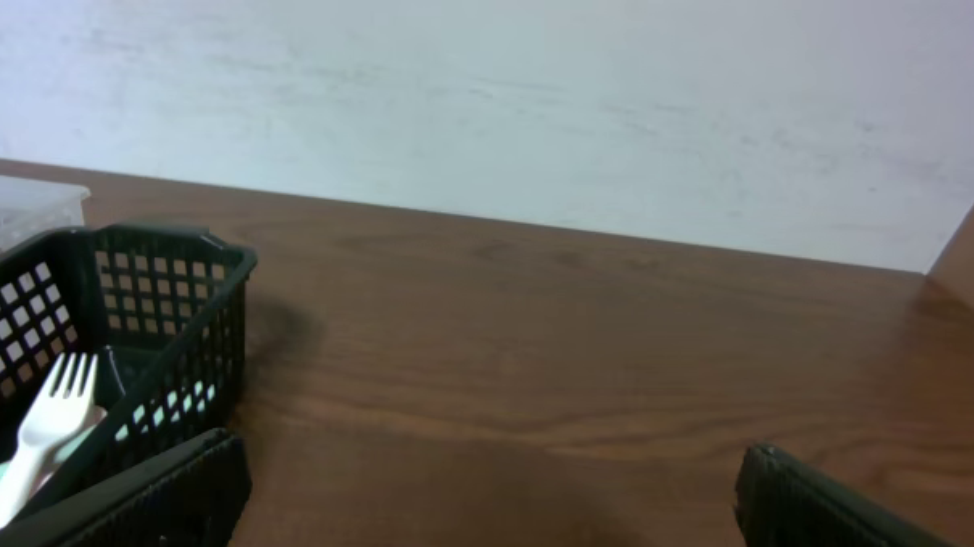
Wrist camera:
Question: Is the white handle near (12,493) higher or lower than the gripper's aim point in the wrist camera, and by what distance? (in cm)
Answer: 10.9cm down

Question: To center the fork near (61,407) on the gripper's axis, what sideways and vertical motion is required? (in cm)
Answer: 22.3cm left, then 9.8cm down

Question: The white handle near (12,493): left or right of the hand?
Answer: Left

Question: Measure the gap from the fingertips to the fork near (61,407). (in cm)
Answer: 28.4cm

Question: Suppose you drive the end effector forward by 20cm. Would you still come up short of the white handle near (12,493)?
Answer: No

